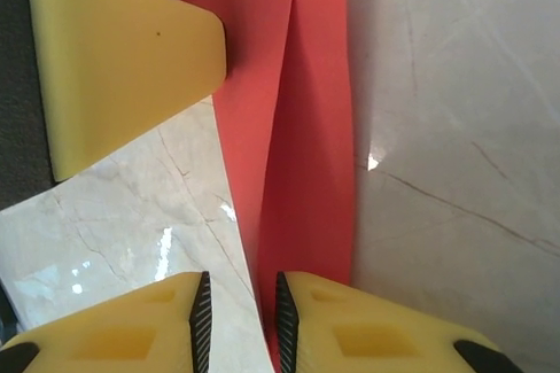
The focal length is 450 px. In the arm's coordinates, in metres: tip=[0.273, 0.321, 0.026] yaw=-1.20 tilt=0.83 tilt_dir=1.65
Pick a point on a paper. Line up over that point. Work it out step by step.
Paper: at (303, 145)
Where the gripper would land: (275, 275)
Offset right in the image ≈ 0.006 m
Offset up in the image ≈ 0.031 m
Image right, in the arm's axes = (cos(yaw), sin(yaw)) = (cos(-1.20), sin(-1.20)) = (0.362, -0.932)
Image up, in the arm's axes = (-sin(yaw), cos(yaw)) = (0.932, 0.362)
Move = offset right · image right + offset up · image up = 0.006 · (0.362, -0.932) + 0.031 · (0.932, 0.362) = (0.031, 0.006) m
New position = tip + move = (0.273, 0.321) + (0.031, 0.006) = (0.304, 0.327) m
Distance to move = √(0.031² + 0.006²) = 0.032 m
Lined up before the move (within 0.02 m)? 0.032 ≥ 0.02, so no
